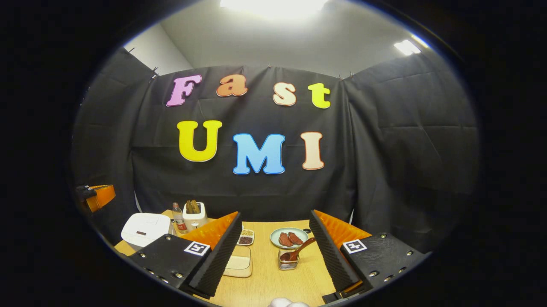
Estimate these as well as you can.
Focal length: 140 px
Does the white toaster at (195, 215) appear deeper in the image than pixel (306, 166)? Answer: no
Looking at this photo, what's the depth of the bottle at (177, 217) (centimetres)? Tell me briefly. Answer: Estimated at 49.8cm.
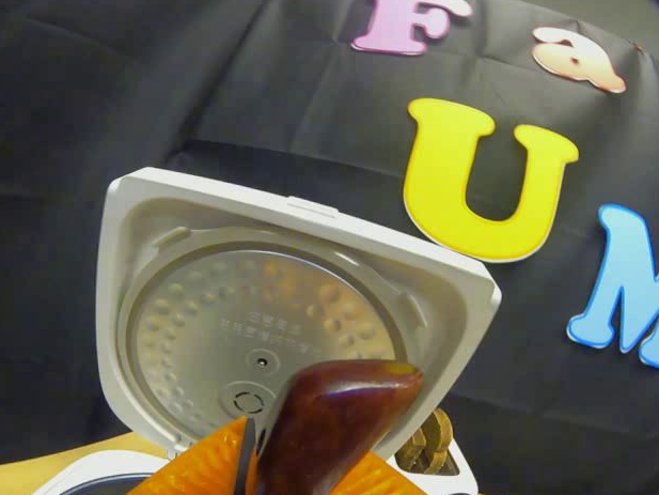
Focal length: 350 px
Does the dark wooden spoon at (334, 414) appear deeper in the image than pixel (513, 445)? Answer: no
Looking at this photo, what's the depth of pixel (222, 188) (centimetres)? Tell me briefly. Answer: Estimated at 17.1cm.
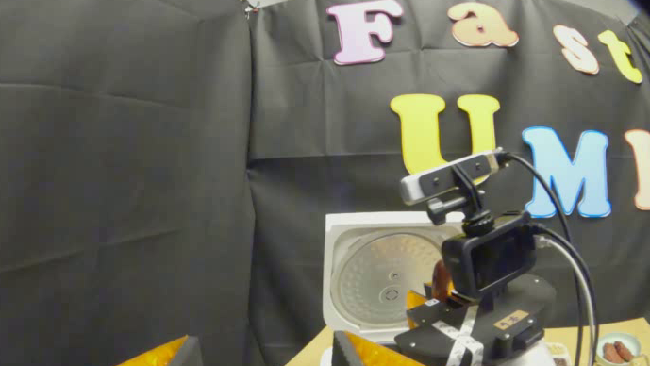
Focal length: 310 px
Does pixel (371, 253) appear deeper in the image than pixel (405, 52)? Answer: no
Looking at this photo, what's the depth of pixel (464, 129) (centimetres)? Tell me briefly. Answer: Estimated at 90.4cm.
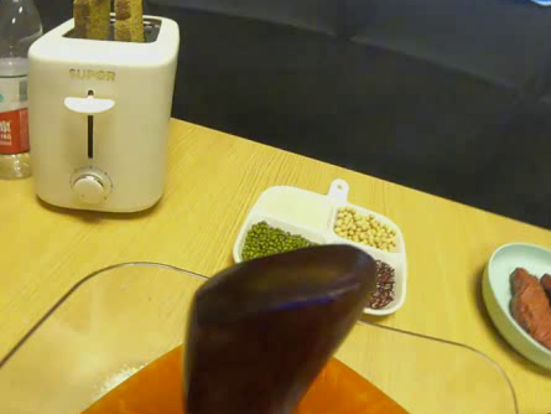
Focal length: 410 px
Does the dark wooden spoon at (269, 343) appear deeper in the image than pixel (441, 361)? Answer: no
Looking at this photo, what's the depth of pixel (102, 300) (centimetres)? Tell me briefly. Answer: Estimated at 25.9cm.
